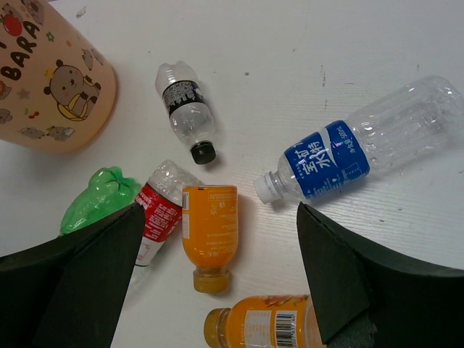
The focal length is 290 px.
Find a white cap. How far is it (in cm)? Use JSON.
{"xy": [264, 188], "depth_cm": 30.7}
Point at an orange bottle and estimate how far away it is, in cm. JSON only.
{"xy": [210, 217], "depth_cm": 30.1}
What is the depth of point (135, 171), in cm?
44.1
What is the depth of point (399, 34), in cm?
34.8
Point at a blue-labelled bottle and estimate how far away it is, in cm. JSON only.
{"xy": [415, 119], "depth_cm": 27.4}
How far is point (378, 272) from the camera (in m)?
0.068
